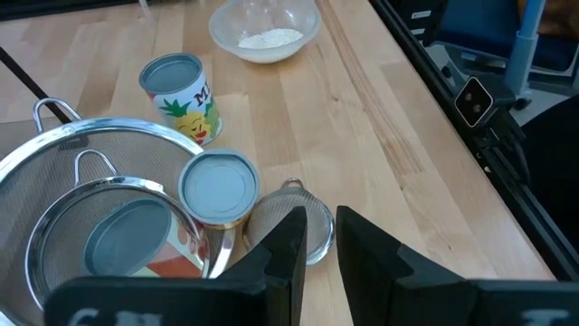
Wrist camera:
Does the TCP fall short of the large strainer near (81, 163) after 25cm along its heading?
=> no
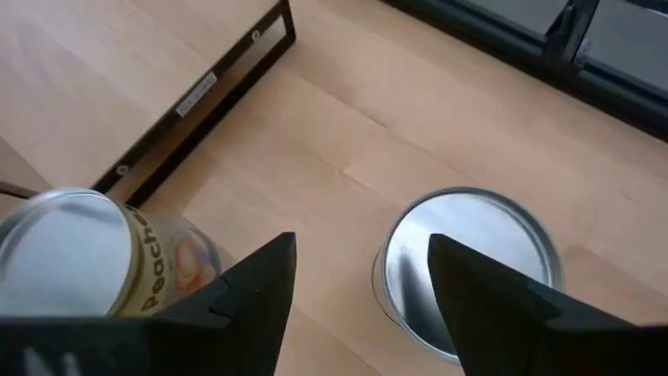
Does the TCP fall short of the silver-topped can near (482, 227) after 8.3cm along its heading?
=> no
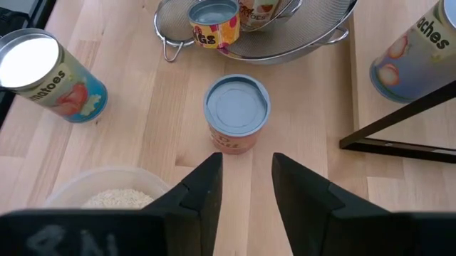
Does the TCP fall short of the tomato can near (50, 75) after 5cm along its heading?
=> yes
